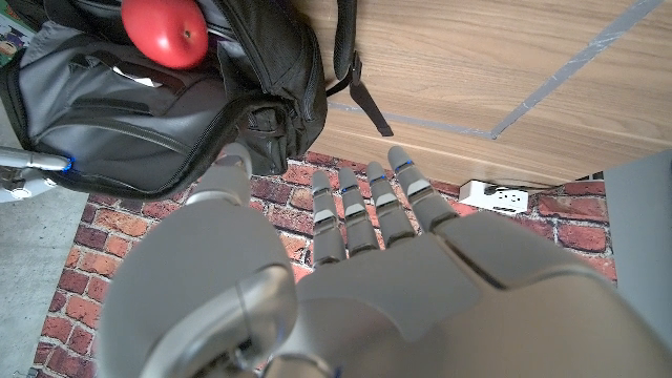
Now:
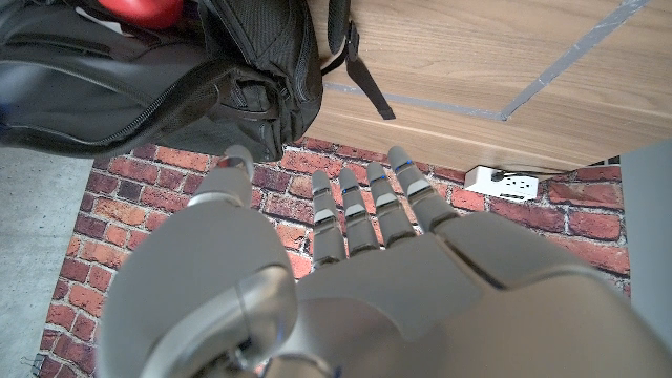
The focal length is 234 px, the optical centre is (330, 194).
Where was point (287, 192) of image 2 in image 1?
[288, 204]
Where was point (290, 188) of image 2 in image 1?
[291, 200]
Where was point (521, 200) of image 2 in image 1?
[512, 212]
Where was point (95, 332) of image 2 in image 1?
[91, 344]
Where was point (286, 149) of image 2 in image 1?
[288, 163]
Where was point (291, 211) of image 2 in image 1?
[292, 223]
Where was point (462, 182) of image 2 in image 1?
[457, 195]
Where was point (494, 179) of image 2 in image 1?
[486, 192]
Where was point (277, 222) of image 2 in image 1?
[278, 232]
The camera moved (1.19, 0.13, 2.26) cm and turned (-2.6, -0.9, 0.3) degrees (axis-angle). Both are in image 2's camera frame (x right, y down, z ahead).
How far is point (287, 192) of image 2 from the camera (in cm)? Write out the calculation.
Match in image 1: (288, 204)
Lens distortion: small
Corrected for the turn = (288, 204) rotated by (2.6, 0.9, -0.3) degrees = (292, 194)
Shift in x = 292 − 287 = 5 px, too small to triangulate
Depth ≈ 68.6 cm
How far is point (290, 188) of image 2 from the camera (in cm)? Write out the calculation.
Match in image 1: (291, 200)
Lens distortion: small
Corrected for the turn = (291, 200) rotated by (2.6, 0.9, -0.3) degrees = (295, 190)
Shift in x = 295 − 290 = 5 px, too small to triangulate
Depth ≈ 68.8 cm
